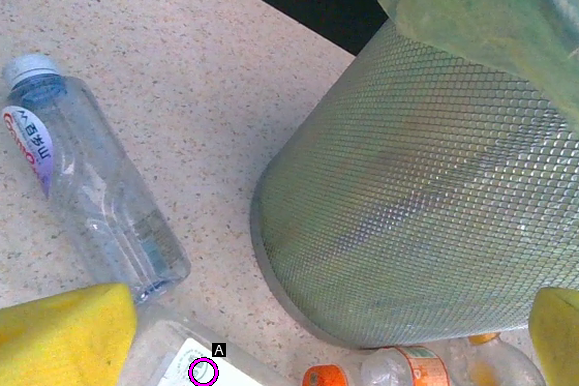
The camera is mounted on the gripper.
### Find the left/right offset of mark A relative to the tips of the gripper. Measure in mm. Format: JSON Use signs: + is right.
{"right_mm": -72}

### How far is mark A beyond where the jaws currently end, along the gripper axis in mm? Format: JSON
{"estimate_mm": 78}

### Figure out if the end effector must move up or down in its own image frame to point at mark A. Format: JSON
{"estimate": "down"}

